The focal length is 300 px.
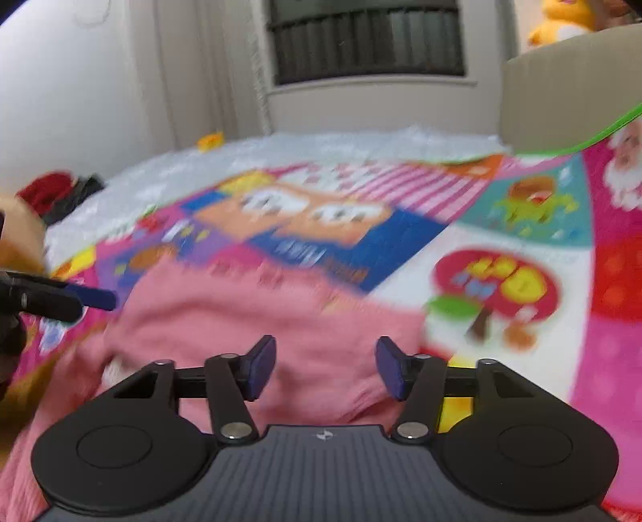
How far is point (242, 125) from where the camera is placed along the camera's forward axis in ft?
6.73

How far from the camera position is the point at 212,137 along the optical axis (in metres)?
1.21

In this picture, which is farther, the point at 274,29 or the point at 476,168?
the point at 274,29

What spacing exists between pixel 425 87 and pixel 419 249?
1.78m

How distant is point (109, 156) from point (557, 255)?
6.677 ft

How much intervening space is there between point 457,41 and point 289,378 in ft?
7.06

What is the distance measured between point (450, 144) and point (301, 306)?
757 mm

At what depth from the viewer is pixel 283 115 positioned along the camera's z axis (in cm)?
199.0

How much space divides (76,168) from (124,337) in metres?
1.73

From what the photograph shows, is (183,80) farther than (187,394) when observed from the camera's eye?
Yes

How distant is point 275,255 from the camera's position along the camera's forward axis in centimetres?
33.9

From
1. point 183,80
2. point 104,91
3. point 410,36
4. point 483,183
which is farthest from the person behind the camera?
point 183,80

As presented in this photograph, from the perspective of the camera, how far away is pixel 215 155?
1027 millimetres

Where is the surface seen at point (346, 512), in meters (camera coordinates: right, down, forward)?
(0.003, 0.037, 0.035)

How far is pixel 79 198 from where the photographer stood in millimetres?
932

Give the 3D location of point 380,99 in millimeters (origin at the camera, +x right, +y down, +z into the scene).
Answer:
(364, -1137, 1708)

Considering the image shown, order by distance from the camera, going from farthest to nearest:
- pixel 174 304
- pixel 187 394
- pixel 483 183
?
pixel 483 183
pixel 174 304
pixel 187 394

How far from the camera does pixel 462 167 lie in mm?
538

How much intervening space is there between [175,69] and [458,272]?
231.5 cm

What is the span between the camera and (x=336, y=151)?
2.525 feet

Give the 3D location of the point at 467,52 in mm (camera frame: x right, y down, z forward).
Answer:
(880, -1359, 1316)

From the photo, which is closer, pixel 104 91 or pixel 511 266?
pixel 511 266

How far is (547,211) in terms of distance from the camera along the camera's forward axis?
316 millimetres
